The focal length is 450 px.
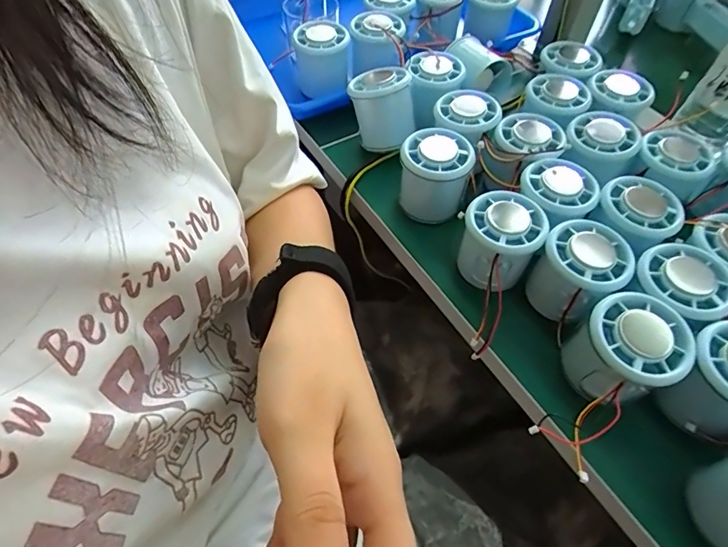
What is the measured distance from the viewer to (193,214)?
239mm

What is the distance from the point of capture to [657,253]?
0.975 ft

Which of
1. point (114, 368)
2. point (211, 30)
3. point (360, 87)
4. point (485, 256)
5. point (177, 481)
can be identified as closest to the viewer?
point (114, 368)

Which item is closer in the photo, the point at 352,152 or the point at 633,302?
the point at 633,302

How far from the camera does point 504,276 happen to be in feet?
1.064

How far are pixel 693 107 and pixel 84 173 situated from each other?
478 millimetres

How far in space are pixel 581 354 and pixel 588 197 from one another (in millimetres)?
117

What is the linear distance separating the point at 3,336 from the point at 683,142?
0.443 meters

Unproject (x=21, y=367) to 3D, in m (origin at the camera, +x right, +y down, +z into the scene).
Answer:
(-0.126, 0.035, 0.166)

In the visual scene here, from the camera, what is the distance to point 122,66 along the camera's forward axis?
0.193 m

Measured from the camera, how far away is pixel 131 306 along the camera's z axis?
210mm

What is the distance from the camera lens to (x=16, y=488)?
0.156 meters

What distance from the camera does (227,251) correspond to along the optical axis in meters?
0.260

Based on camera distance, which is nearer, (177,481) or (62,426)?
(62,426)

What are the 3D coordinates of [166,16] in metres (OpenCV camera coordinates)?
(-0.103, -0.133, 0.235)

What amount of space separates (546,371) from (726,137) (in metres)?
0.289

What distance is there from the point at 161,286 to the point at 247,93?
137 millimetres

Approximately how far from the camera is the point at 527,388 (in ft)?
0.988

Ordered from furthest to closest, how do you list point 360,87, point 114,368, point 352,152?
point 352,152 → point 360,87 → point 114,368

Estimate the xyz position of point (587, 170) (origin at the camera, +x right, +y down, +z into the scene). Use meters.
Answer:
(0.166, -0.076, 0.336)

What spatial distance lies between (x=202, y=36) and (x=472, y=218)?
201mm

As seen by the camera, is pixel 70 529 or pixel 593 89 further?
pixel 593 89

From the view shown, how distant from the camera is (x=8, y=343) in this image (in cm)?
16.3
